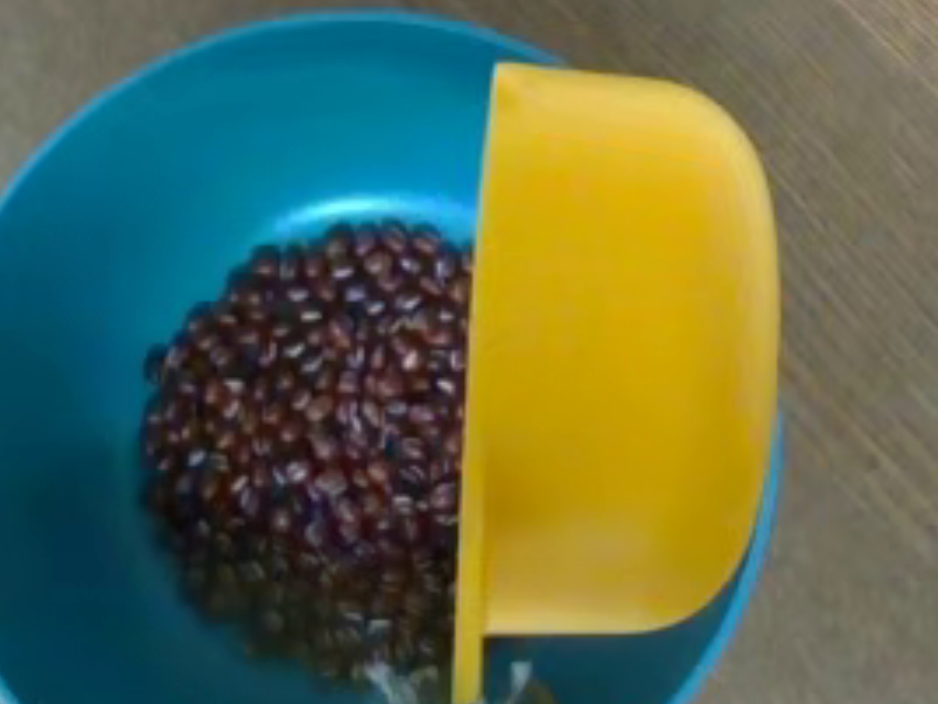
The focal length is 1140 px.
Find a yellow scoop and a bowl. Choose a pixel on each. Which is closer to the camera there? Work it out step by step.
Yellow scoop: at (624, 239), depth: about 10.8 cm
Bowl: at (299, 124), depth: about 26.6 cm
Compare the depths: 10.8 < 26.6
Closer: yellow scoop
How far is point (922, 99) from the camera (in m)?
0.349
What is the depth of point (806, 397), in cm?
33.0
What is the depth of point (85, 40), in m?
0.345
